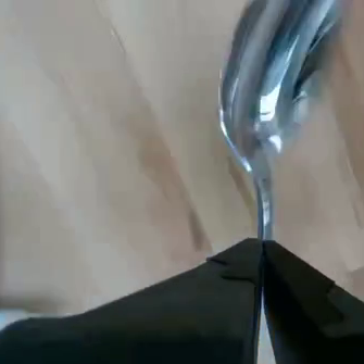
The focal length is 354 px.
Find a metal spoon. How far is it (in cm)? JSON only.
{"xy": [266, 75], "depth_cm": 11.6}
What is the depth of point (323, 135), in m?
0.122
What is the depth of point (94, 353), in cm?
3.4
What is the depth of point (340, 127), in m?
0.123
